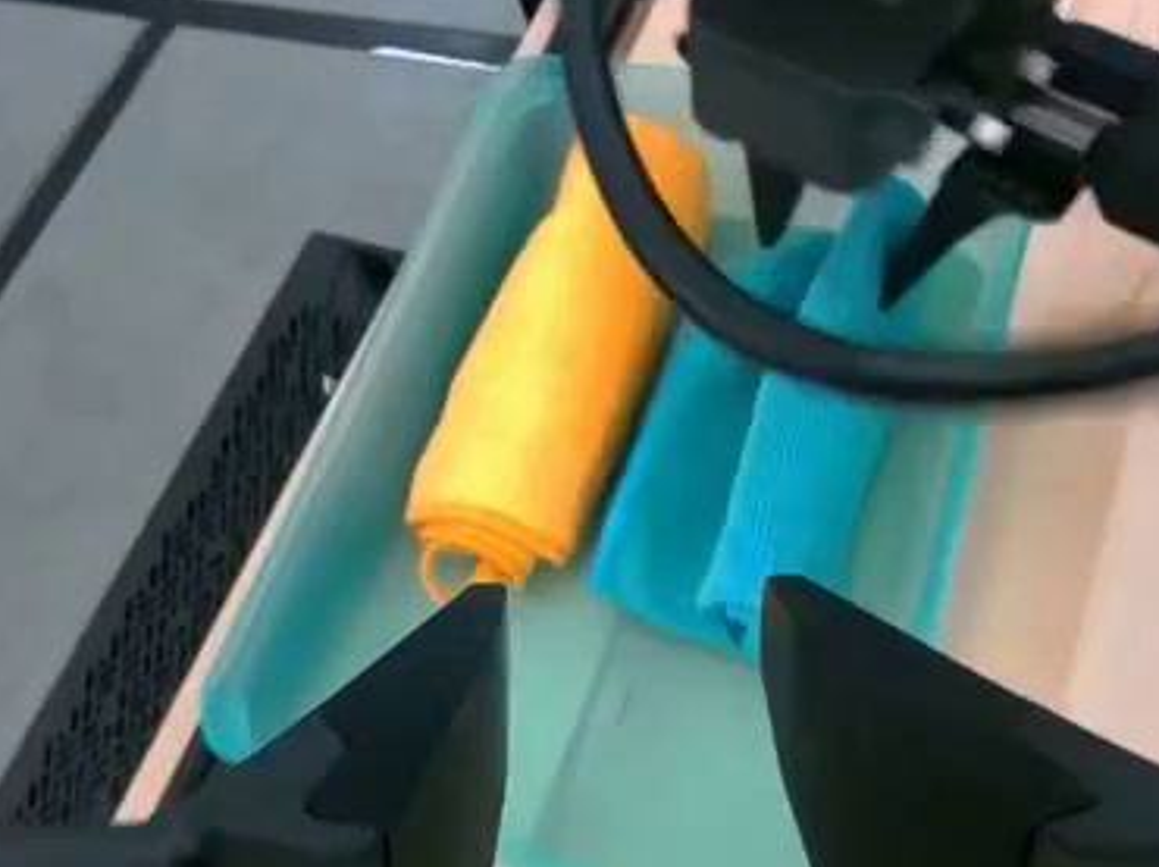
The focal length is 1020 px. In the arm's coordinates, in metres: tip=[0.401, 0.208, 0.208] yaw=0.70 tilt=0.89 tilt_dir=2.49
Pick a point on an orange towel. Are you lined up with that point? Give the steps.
Orange towel: at (543, 374)
Where the gripper would land if lowered straight down: (761, 855)
Error right in the image: about -0.047 m
Error up in the image: about 0.132 m
Image right, in the arm's axes = (cos(yaw), sin(yaw)) = (cos(0.70), sin(0.70)) = (0.765, 0.644)
Image up, in the arm's axes = (-sin(yaw), cos(yaw)) = (-0.644, 0.765)
Move = error right * image right + error up * image up = -0.047 * (0.765, 0.644) + 0.132 * (-0.644, 0.765) = (-0.121, 0.071) m
Target = tip + move = (0.401, 0.208) + (-0.121, 0.071) = (0.280, 0.279) m
Distance to move = sqrt((-0.121)^2 + 0.071^2) = 0.140 m
Lined up (within 0.02 m)? 0.140 >= 0.02, so no
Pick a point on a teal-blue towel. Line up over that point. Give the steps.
Teal-blue towel: at (781, 455)
Where the gripper would land if lowered straight down: (761, 855)
Error right in the image: about 0.018 m
Error up in the image: about 0.100 m
Image right, in the arm's axes = (cos(yaw), sin(yaw)) = (cos(0.70), sin(0.70)) = (0.765, 0.644)
Image up, in the arm's axes = (-sin(yaw), cos(yaw)) = (-0.644, 0.765)
Move = error right * image right + error up * image up = 0.018 * (0.765, 0.644) + 0.100 * (-0.644, 0.765) = (-0.051, 0.088) m
Target = tip + move = (0.401, 0.208) + (-0.051, 0.088) = (0.350, 0.296) m
Distance to move = sqrt((-0.051)^2 + 0.088^2) = 0.102 m
Already lined up (within 0.02 m)? 0.102 >= 0.02, so no
